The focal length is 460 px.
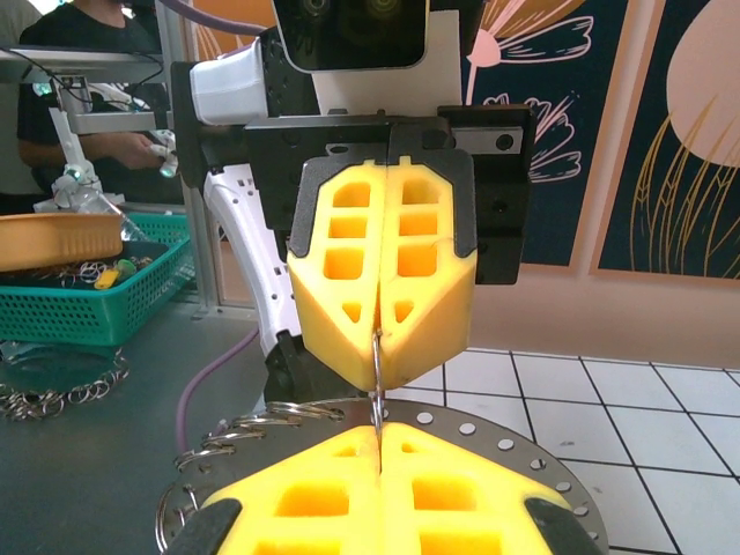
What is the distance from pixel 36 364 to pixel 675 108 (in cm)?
91.8

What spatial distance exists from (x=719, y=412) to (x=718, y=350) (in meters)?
0.19

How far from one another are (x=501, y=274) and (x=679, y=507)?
1.382 feet

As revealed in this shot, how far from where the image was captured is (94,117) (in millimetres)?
703

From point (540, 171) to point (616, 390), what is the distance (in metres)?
0.32

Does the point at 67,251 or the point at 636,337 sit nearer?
the point at 67,251

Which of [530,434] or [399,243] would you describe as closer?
[399,243]

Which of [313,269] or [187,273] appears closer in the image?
[313,269]

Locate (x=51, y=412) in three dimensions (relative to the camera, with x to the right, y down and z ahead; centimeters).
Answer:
(-37.6, 15.3, 53.4)

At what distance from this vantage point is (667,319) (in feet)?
2.31

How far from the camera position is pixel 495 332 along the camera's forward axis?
745 millimetres

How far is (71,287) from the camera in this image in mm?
624

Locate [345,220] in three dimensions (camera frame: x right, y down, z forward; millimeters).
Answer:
(-7, -18, 131)

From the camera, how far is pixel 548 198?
2.164 feet

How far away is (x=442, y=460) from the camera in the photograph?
73mm

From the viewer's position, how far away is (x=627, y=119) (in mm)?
604

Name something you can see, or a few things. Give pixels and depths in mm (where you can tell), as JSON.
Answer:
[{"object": "perforated metal disc", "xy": [526, 457]}, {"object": "green basket", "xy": [81, 295], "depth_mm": 595}]

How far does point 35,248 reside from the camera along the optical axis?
58.8 cm
